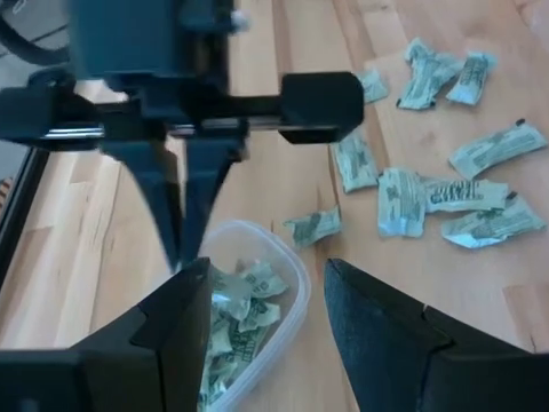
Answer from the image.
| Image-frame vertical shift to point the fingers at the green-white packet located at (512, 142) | up |
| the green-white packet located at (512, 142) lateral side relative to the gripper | right |
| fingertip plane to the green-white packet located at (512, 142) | 6.4 inches |
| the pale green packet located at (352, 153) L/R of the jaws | right |
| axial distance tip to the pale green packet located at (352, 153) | 8.0 inches |
